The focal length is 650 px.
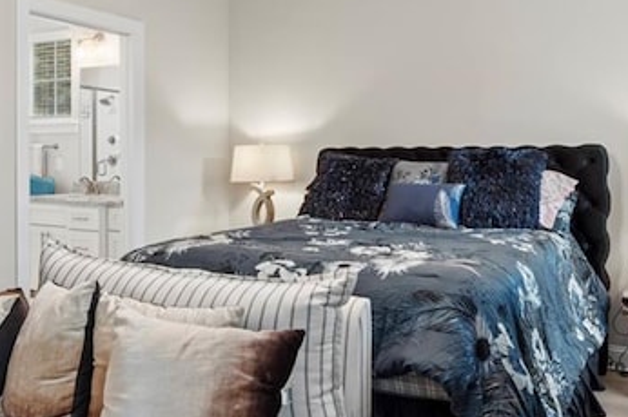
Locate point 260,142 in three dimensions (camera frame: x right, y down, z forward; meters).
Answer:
(-0.41, -0.51, 4.88)

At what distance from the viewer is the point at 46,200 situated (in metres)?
4.91

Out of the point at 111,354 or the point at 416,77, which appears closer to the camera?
the point at 111,354

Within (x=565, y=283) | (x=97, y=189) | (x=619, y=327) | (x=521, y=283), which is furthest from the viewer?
(x=97, y=189)

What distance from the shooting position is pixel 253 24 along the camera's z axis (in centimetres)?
485

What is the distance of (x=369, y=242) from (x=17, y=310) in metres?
1.50

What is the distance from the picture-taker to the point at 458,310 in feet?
6.06

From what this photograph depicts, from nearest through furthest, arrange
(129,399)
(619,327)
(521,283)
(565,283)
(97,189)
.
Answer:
1. (129,399)
2. (521,283)
3. (565,283)
4. (619,327)
5. (97,189)

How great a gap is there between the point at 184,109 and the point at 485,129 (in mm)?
2050

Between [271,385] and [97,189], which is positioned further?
[97,189]

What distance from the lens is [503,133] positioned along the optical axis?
4010 mm

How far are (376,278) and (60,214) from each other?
3396 mm

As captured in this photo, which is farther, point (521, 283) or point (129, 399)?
point (521, 283)

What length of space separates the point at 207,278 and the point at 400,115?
281 centimetres

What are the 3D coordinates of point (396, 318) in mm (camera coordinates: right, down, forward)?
(234, 311, 1891)

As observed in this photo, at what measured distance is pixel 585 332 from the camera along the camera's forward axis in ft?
9.57

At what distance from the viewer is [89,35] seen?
5.27 metres

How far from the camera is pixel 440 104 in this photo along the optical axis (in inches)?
165

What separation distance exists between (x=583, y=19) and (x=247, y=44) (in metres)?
2.36

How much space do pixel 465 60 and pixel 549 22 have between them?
529mm

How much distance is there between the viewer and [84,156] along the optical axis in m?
5.62

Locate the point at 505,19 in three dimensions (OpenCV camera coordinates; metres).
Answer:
(1.17, -1.17, 3.97)

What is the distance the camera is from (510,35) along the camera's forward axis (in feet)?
13.0
